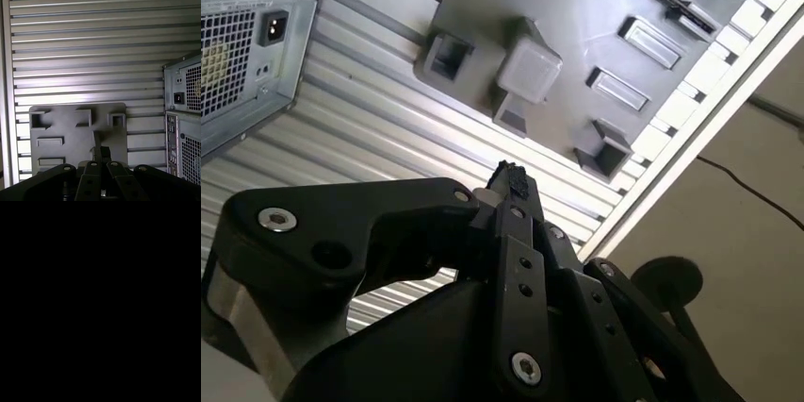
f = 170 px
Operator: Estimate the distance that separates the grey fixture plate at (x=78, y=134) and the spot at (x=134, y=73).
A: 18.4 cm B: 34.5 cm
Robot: A
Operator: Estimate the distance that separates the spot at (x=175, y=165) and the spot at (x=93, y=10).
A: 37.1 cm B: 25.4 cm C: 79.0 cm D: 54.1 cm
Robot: A
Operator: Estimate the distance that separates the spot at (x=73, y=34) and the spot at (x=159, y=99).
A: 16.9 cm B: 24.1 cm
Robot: B
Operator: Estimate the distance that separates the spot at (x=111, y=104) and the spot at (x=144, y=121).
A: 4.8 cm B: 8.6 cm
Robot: B
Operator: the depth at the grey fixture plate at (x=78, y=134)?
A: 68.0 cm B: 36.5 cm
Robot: B
